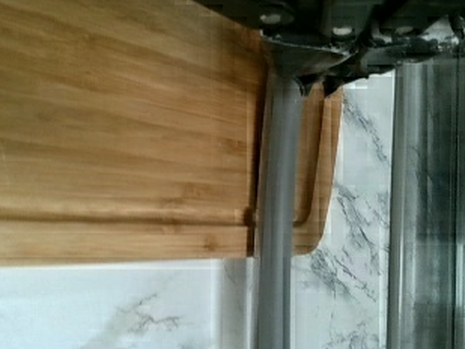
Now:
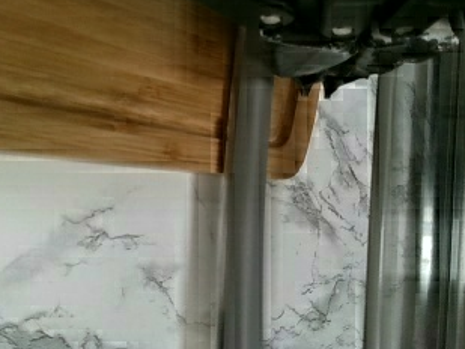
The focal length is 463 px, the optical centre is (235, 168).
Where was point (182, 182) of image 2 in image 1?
[215, 265]
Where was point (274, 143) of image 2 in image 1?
[297, 222]
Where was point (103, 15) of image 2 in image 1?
[153, 135]
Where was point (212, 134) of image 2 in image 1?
[243, 222]
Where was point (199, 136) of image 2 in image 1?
[232, 226]
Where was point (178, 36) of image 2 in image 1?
[214, 143]
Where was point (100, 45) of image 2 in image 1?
[151, 161]
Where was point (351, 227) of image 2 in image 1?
[363, 286]
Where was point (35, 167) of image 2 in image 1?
[94, 267]
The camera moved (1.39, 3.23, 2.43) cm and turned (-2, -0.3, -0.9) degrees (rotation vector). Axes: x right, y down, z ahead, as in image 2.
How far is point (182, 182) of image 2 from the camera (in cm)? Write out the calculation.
Match in image 1: (215, 265)
Lens distortion: small
Without the rotation = (215, 265) rotated by (2, 0.3, 0.9) degrees = (216, 248)
Parallax in y = 248 - 182 = 66 px
Pixels from centre = 248 - 168 = 80 px
Depth = (focal length · move down - pixels from centre · move ahead) / parallax = (463 · 3.23 - 80 · 2.43) / 66 = (1495.49 - 194.4) / 66 = 1301.09 / 66 = 19.7 cm
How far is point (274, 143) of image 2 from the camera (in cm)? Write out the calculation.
Match in image 1: (297, 222)
Lens distortion: small
Without the rotation = (297, 222) rotated by (2, 0.3, 0.9) degrees = (299, 207)
Parallax in y = 207 - 143 = 64 px
Pixels from centre = 207 - 168 = 39 px
Depth = (focal length · move down - pixels from centre · move ahead) / parallax = (463 · 3.23 - 39 · 2.43) / 64 = (1495.49 - 94.77) / 64 = 1400.72 / 64 = 21.9 cm
